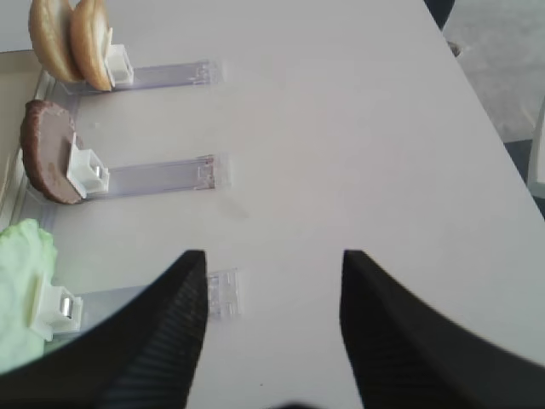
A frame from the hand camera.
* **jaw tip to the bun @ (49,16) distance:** 15.1 inches
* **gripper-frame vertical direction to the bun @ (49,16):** up
